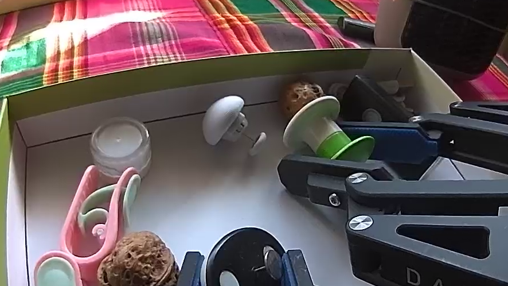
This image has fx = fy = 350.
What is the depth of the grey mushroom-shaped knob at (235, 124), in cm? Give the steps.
True size: about 2.1 cm
Endpoints: (231, 141), (242, 98)
Size in the image = sqrt((242 - 231)^2 + (141 - 98)^2) = 44 px
Depth = focal length * true size / size in the image = 350 * 2.1 / 44 = 16.7 cm
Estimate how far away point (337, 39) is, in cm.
26.4
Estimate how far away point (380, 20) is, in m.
0.242
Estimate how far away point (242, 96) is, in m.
0.188
